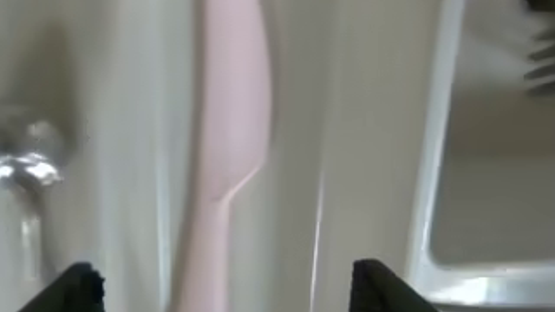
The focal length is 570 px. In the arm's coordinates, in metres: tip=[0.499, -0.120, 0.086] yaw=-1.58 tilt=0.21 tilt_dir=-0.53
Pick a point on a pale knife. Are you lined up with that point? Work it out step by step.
Pale knife: at (221, 125)
Spot straight below the gripper: (199, 123)
Gap right in the picture ≈ 0.007 m
Gap up in the picture ≈ -0.001 m
Picture right, in the arm's axes = (cos(yaw), sin(yaw)) = (cos(-1.58), sin(-1.58)) = (-0.009, -1.000)
Picture up, in the arm's axes = (-sin(yaw), cos(yaw)) = (1.000, -0.009)
Move = gap right × picture right + gap up × picture up = 0.007 × (-0.009, -1.000) + (-0.001) × (1.000, -0.009) = (-0.001, -0.007) m
New position = tip + move = (0.499, -0.120) + (-0.001, -0.007) = (0.498, -0.127) m
Distance to move = √((-0.001)² + (-0.007)²) = 0.007 m
Lined up (within 0.02 m)? 0.007 < 0.02, so yes
